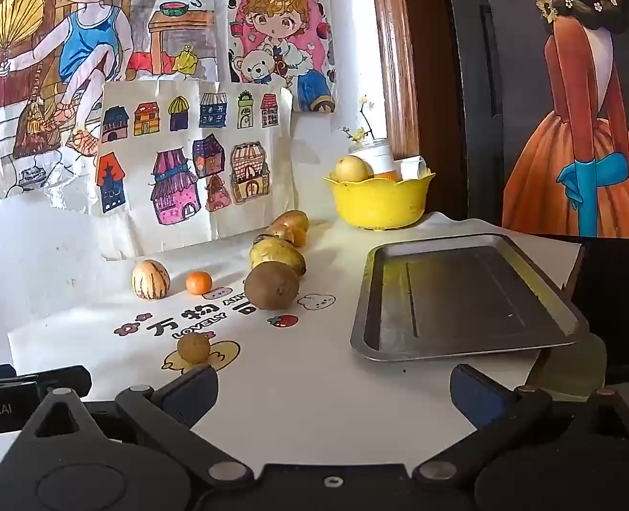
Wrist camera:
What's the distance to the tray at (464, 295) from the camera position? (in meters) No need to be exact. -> Maybe 0.35 meters.
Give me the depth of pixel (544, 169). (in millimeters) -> Its depth is about 788 millimeters.
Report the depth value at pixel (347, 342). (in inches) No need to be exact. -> Roughly 12 inches from the viewpoint.
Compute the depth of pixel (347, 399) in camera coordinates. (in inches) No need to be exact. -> I'd say 9 inches.
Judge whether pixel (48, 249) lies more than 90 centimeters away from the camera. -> No.
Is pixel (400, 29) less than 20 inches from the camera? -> No.
